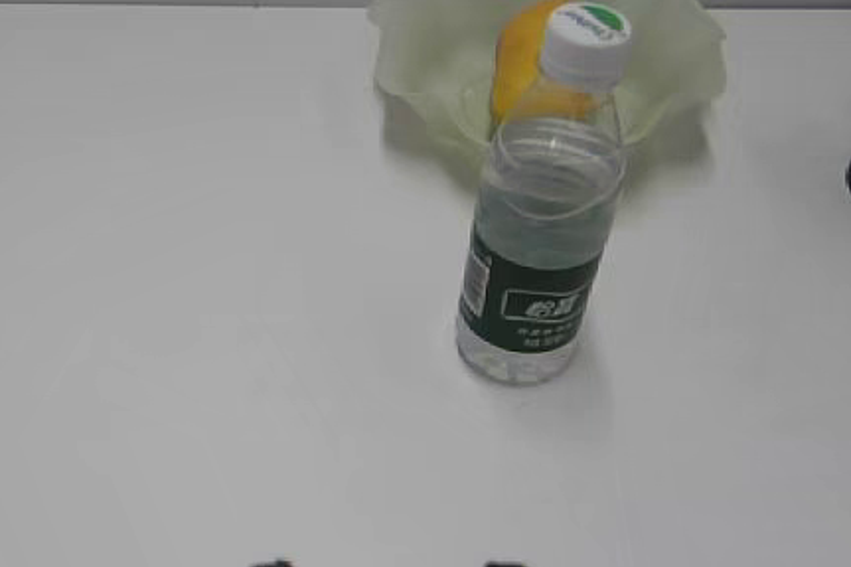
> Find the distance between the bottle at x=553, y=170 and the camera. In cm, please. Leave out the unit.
37.2
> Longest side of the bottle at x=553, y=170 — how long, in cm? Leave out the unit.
16.8
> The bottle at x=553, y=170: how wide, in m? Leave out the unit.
0.053
